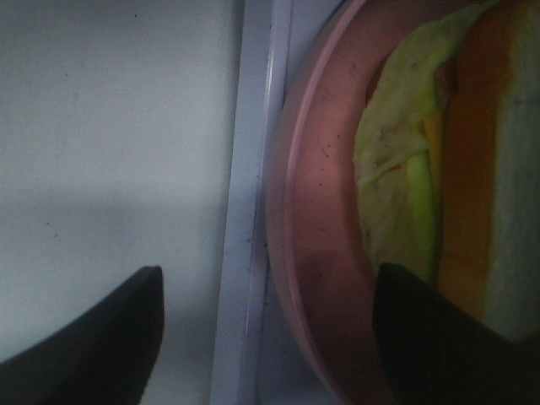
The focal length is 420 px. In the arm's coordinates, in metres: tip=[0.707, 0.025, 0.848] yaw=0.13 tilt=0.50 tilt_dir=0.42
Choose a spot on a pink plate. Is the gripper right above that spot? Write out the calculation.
Pink plate: at (321, 272)
Going straight down, the gripper lands at: (171, 210)
Error right in the image ≈ 0.049 m
Error up in the image ≈ -0.020 m
Image right, in the arm's axes = (cos(yaw), sin(yaw)) = (cos(0.13), sin(0.13)) = (0.992, 0.130)
Image up, in the arm's axes = (-sin(yaw), cos(yaw)) = (-0.130, 0.992)
Move = error right * image right + error up * image up = 0.049 * (0.992, 0.130) + (-0.020) * (-0.130, 0.992) = (0.051, -0.013) m
Target = tip + move = (0.707, 0.025) + (0.051, -0.013) = (0.758, 0.012) m
Distance to move = sqrt(0.051^2 + (-0.013)^2) = 0.053 m
Lined up (within 0.02 m)? 0.053 >= 0.02, so no
